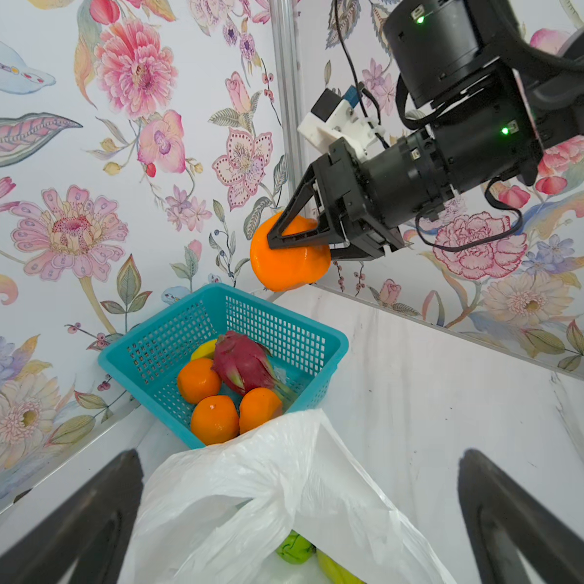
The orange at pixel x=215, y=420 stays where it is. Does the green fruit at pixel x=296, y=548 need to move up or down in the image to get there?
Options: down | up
up
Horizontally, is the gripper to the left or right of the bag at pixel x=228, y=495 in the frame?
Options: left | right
right
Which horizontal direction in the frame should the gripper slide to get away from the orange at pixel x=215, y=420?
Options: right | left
right
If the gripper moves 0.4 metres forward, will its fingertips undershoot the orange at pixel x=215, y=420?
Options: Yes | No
No
